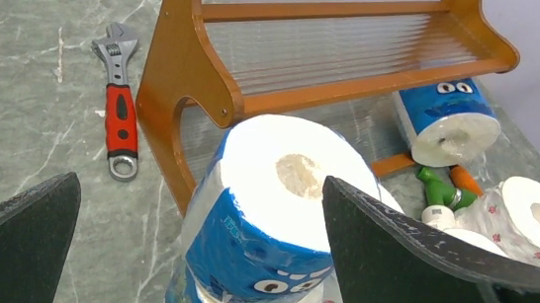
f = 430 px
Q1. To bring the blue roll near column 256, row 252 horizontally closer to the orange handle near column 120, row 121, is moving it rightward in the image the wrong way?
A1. Yes.

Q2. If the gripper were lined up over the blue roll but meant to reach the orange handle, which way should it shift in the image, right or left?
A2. Left.

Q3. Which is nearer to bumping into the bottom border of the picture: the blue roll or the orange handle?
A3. The blue roll.

